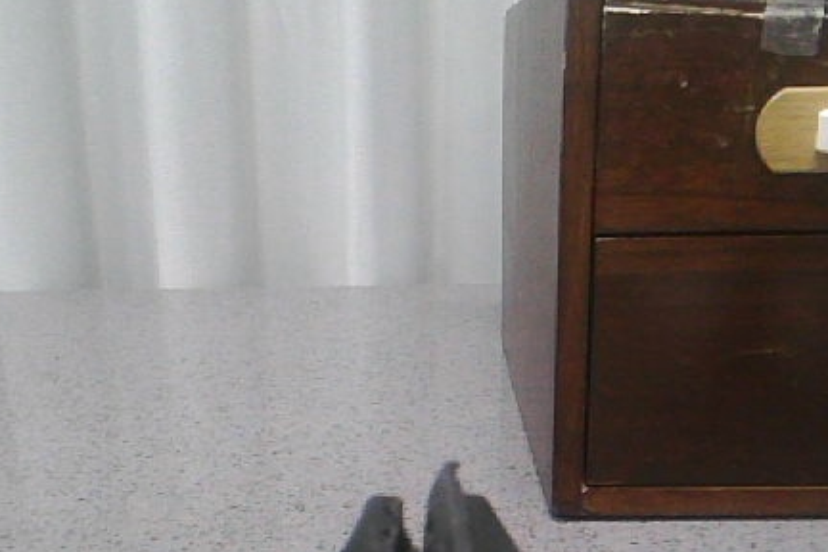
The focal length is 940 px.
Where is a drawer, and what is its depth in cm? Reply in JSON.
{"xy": [763, 361], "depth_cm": 35.4}
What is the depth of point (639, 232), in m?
0.34
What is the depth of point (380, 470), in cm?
42.6
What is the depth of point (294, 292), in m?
0.78
